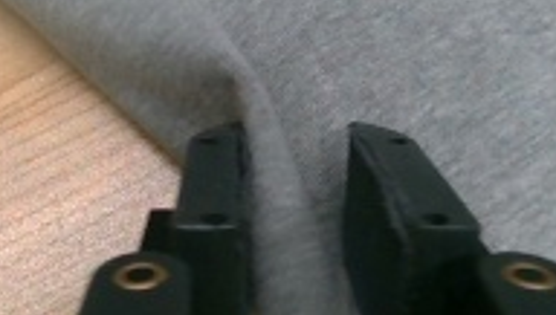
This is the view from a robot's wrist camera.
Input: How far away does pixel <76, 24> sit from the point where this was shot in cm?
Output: Its depth is about 10.2 cm.
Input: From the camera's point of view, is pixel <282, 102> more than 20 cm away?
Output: no
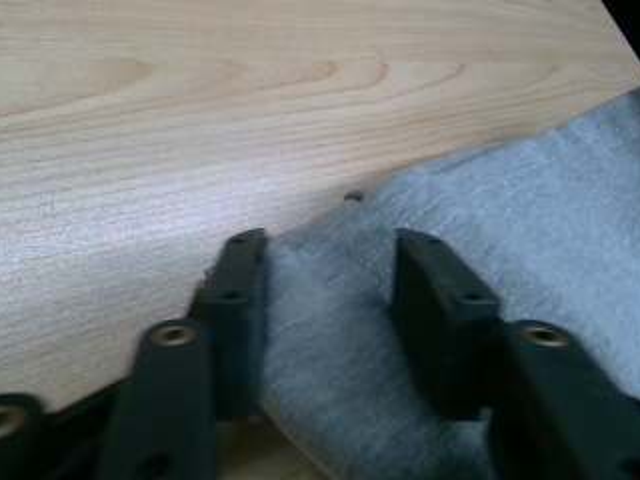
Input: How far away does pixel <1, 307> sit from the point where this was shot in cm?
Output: Its depth is about 9.8 cm.
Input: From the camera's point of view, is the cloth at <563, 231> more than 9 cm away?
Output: yes
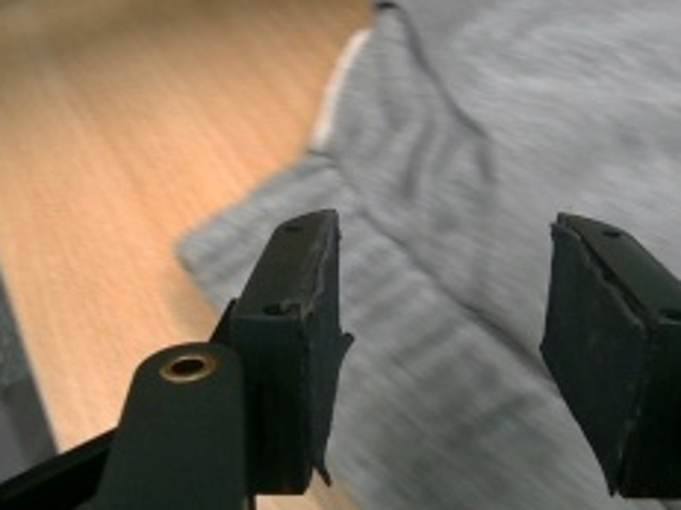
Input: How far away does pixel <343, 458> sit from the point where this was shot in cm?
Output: Its depth is about 13.1 cm.
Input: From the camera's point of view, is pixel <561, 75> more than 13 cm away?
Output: yes
